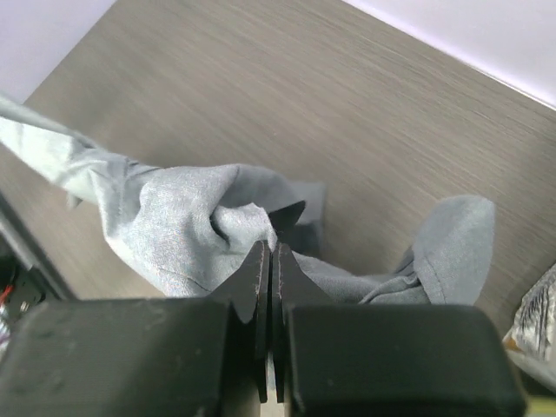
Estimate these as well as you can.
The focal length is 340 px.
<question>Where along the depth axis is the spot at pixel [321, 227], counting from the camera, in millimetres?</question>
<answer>About 510 millimetres from the camera.</answer>
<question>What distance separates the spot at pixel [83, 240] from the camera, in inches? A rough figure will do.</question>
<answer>About 24 inches from the camera.</answer>
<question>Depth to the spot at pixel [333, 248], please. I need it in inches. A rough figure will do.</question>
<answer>Maybe 20 inches.</answer>
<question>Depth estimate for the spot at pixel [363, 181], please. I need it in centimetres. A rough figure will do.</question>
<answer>51 centimetres from the camera.</answer>
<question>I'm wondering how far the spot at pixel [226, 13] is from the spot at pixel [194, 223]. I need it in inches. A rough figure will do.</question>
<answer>It's about 24 inches.</answer>
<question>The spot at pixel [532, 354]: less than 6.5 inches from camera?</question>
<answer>no</answer>
